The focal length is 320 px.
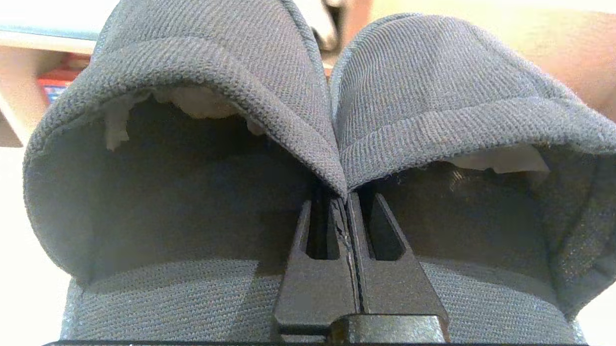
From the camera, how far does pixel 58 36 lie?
2.201 feet

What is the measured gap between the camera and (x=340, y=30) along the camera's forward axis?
701mm

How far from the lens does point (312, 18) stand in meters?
0.64

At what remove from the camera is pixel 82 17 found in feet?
2.13

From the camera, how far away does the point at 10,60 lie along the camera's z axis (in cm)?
74.6
